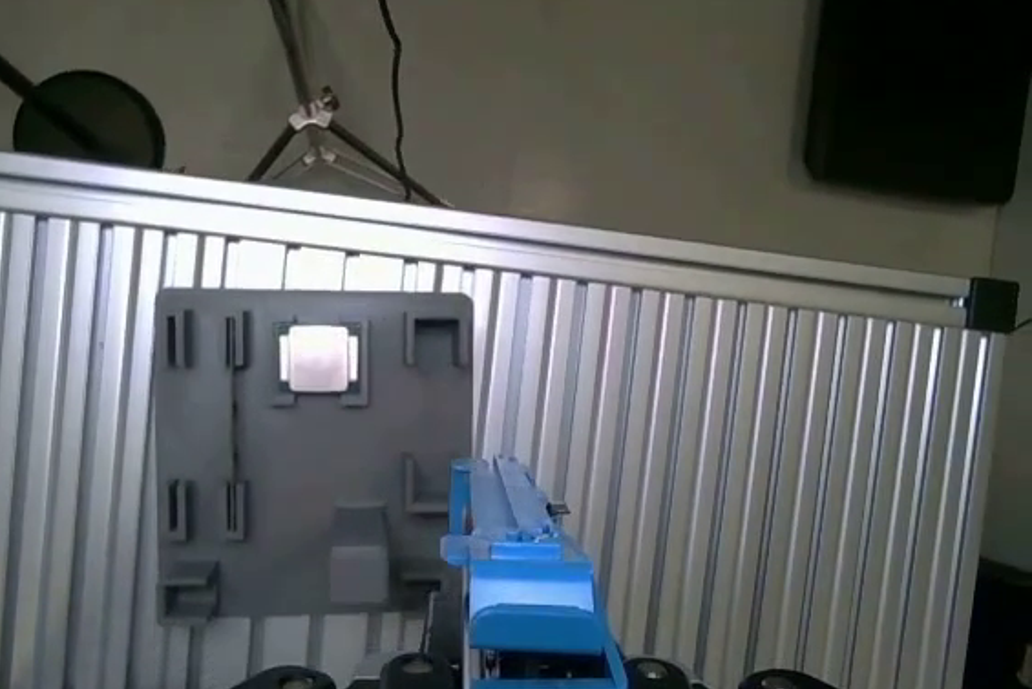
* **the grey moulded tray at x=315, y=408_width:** 19.7 cm
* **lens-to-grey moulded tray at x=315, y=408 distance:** 47.4 cm
